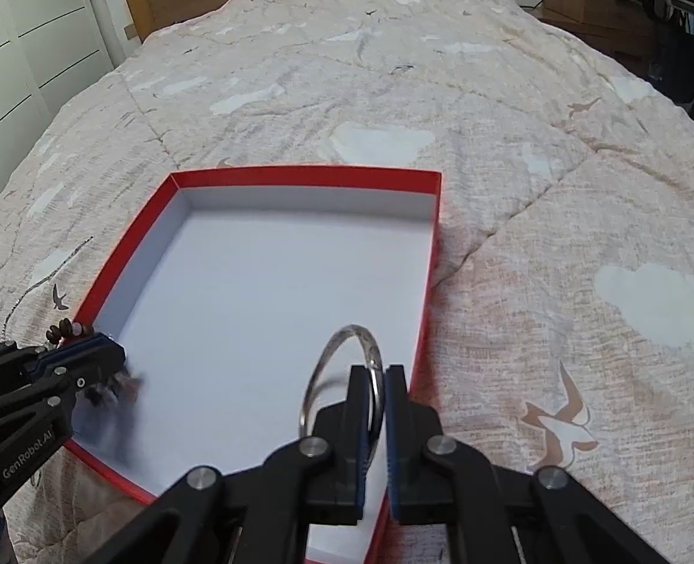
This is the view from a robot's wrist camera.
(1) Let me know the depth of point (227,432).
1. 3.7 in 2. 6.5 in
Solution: 2.
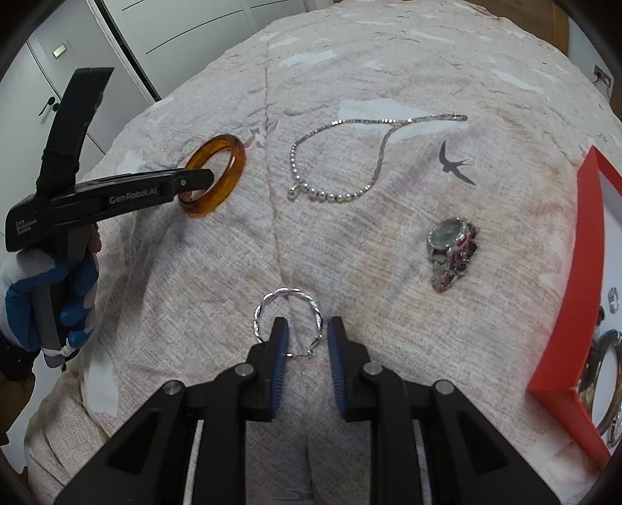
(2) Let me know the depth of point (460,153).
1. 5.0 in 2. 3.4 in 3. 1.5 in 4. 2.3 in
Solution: 1.
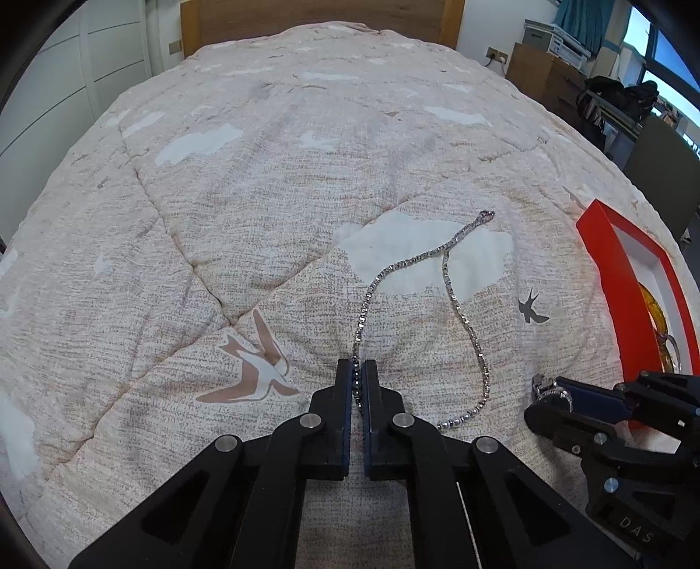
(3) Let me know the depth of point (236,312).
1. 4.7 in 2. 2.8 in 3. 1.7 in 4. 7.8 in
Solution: 1.
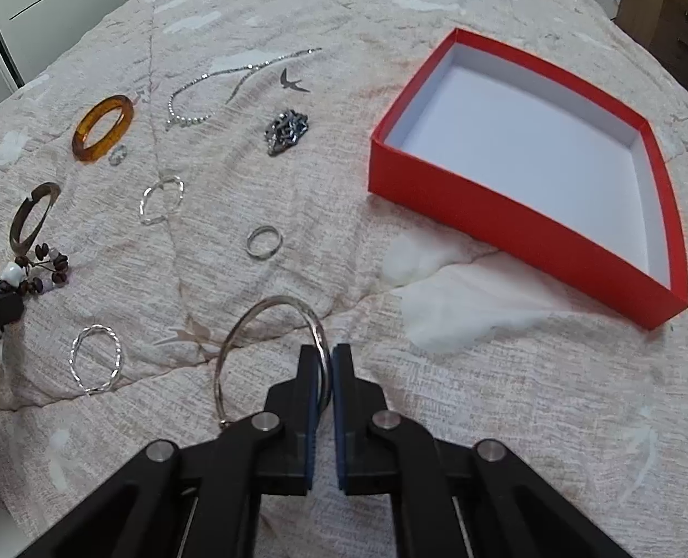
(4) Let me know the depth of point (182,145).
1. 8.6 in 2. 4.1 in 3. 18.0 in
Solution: 1.
